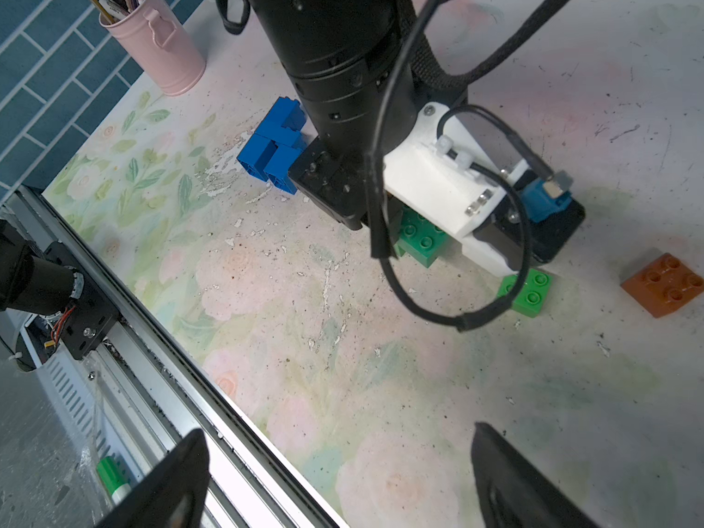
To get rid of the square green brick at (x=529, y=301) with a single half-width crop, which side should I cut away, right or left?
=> right
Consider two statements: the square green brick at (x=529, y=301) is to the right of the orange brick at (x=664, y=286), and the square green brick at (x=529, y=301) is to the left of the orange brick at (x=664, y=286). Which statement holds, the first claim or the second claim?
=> the second claim
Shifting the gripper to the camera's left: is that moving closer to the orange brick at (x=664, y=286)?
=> no
